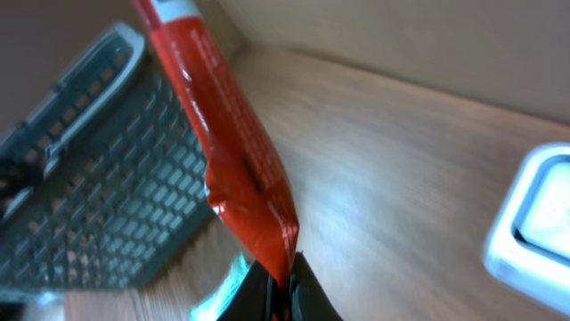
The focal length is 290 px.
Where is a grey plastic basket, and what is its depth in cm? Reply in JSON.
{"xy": [95, 226], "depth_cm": 41.7}
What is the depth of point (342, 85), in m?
0.539
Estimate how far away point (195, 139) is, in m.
0.453
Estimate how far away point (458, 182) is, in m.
0.352
